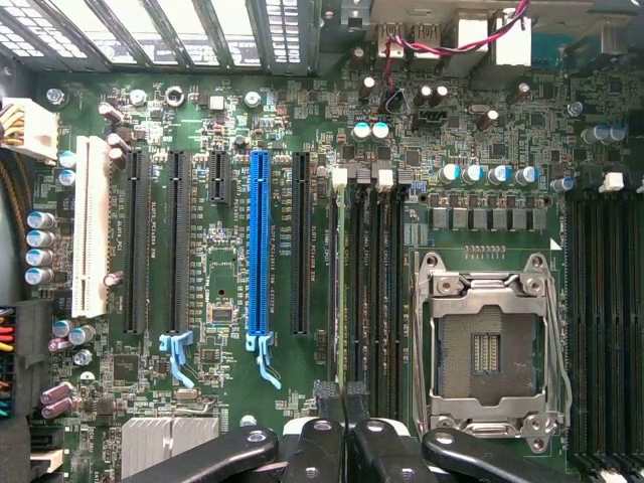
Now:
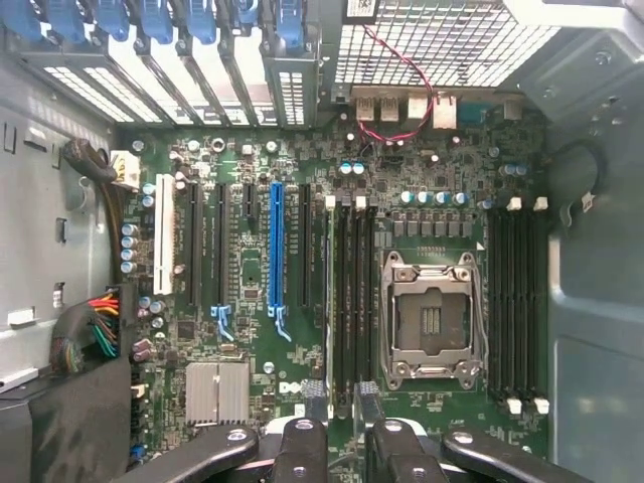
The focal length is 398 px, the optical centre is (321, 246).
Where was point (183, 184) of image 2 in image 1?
[120, 152]
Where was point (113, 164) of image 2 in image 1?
[1, 117]
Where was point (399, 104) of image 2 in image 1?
[442, 33]
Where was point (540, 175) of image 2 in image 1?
[640, 142]
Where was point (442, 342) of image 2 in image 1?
[502, 386]
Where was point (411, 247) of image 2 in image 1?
[456, 245]
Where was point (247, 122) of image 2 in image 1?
[216, 62]
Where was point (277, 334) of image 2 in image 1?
[259, 376]
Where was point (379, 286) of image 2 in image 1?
[411, 303]
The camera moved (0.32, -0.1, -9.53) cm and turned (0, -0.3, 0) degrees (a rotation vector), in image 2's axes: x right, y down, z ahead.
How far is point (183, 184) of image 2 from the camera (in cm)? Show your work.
Same point in image 1: (120, 152)
Lens distortion: small
Corrected for the turn = (120, 152) rotated by (0, 0.3, 0) degrees = (123, 152)
Parallax in x = 123 − 183 = -60 px
Pixels from centre = 123 − 321 = -198 px
Depth = (focal length × move right − pixels from centre × move ahead) / parallax = (398 × 0.32 − (-198) × (-9.53)) / (-60) = (127.36 − 1886.94) / (-60) = -1759.58 / (-60) = 29.3 cm
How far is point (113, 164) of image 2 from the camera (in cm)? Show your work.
Same point in image 1: (1, 117)
Lens distortion: small
Corrected for the turn = (1, 117) rotated by (0, 0.3, 0) degrees = (4, 118)
Parallax in x = 4 − 113 = -109 px
Pixels from centre = 4 − 321 = -317 px
Depth = (focal length × move right − pixels from centre × move ahead) / parallax = (398 × 0.32 − (-317) × (-9.53)) / (-109) = (127.36 − 3021.01) / (-109) = -2893.65 / (-109) = 26.5 cm
